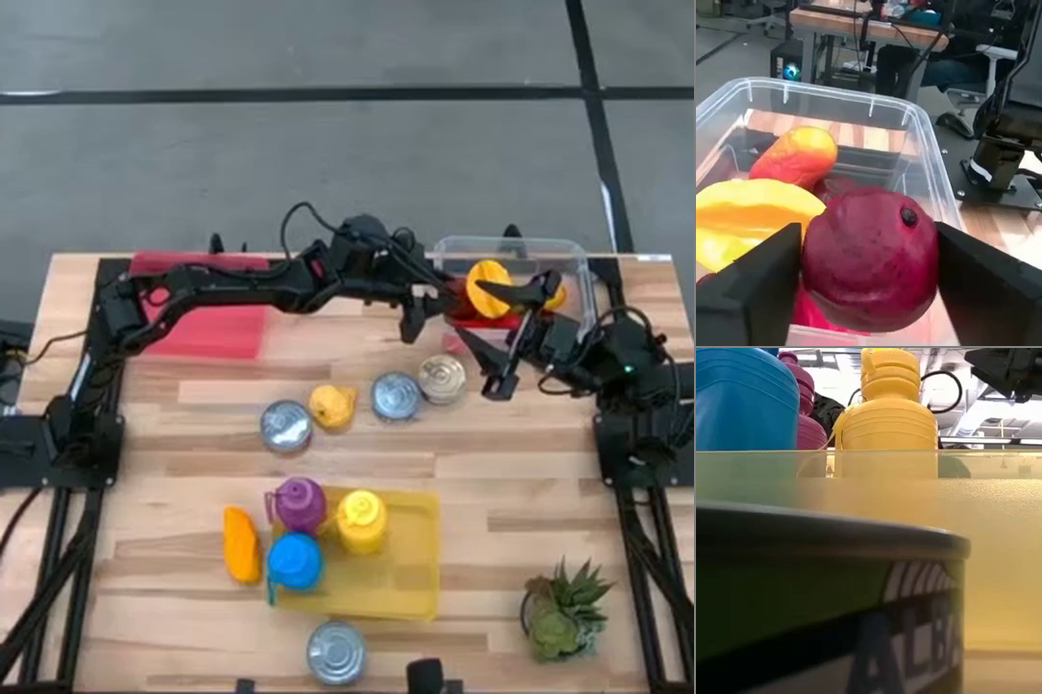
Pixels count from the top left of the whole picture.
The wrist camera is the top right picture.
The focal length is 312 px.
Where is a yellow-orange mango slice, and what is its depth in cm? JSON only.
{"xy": [743, 221], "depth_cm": 19.6}
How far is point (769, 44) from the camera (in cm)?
404.9
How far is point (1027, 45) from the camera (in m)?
0.345
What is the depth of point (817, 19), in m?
1.497
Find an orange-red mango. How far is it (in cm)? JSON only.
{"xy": [795, 157], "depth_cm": 26.3}
